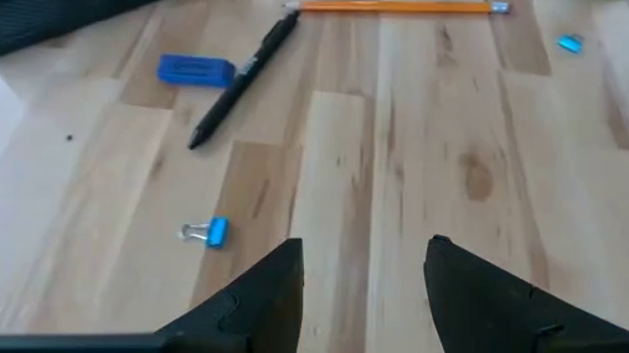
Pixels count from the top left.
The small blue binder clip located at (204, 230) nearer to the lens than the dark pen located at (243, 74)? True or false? true
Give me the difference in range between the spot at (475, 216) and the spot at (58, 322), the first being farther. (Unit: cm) 3.4 centimetres
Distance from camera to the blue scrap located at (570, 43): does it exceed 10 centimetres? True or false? true
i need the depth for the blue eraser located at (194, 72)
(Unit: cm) 27.0 centimetres
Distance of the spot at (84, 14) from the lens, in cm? 29.6 centimetres
